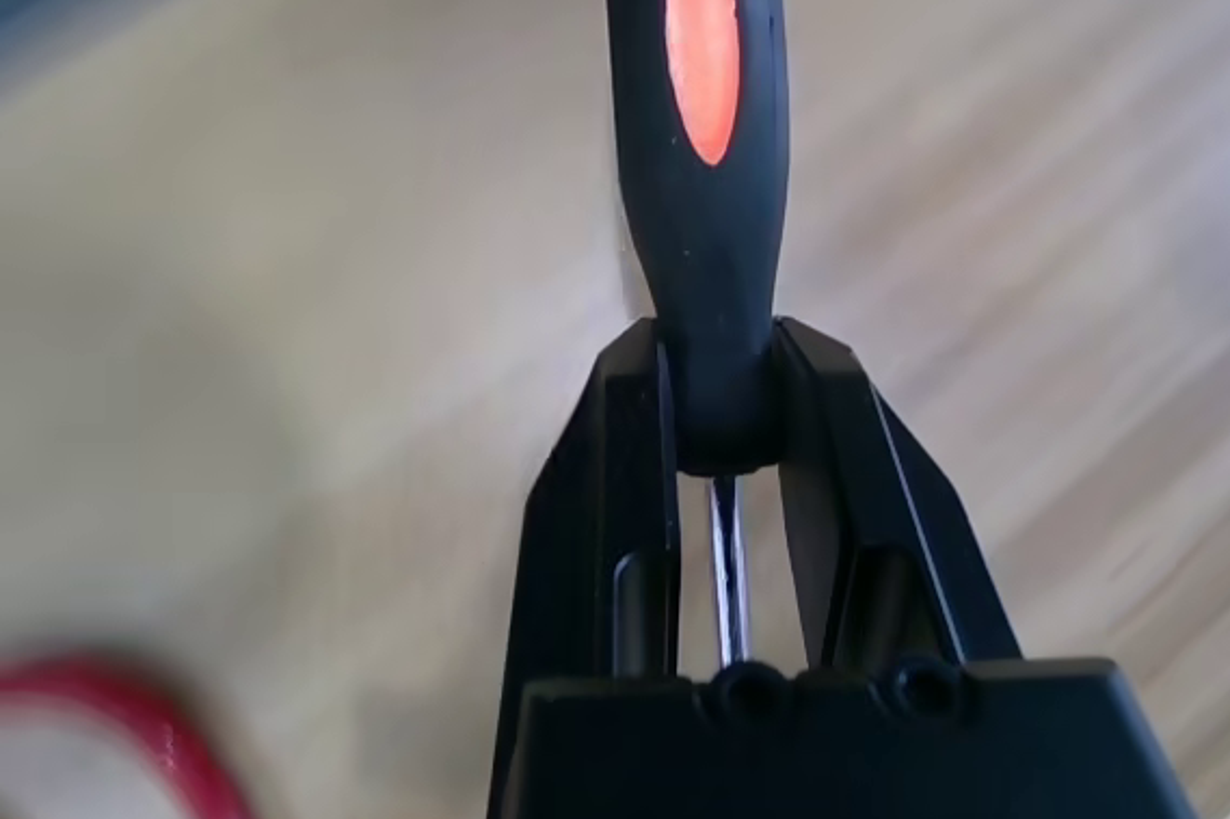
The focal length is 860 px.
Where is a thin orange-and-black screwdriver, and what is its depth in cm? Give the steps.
Location: (697, 128)
Opposite edges: (634, 243), (780, 235)
Apparent size = sqrt((780 - 634)^2 + (243 - 235)^2) = 146 px
True size ≈ 2.1 cm
Distance = focal length * true size / apparent size = 860 * 2.1 / 146 = 12.4 cm
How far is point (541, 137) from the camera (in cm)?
16.4
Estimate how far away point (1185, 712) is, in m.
0.137
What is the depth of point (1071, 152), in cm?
15.8
